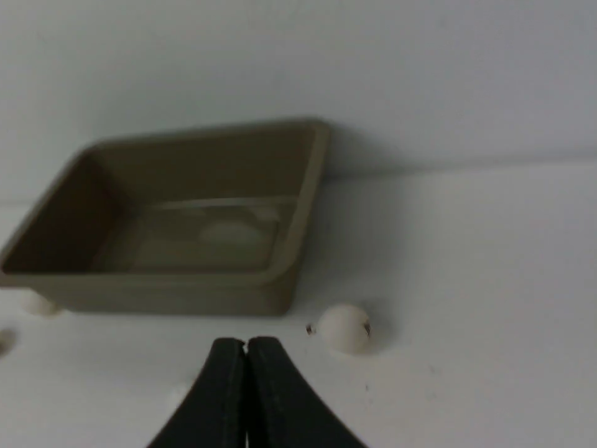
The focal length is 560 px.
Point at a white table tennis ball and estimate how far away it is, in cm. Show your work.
Pixel: (344, 324)
Edge pixels: (319, 319), (370, 336)
Size in the image = √((370 − 319)² + (336 − 319)²) = 54 px
Real size ≈ 4.1 cm
Depth = focal length × real size ÷ size in the image = 560 × 4.1 ÷ 54 = 42.5 cm
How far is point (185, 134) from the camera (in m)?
0.610
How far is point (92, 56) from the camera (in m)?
0.586
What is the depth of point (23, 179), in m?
0.757
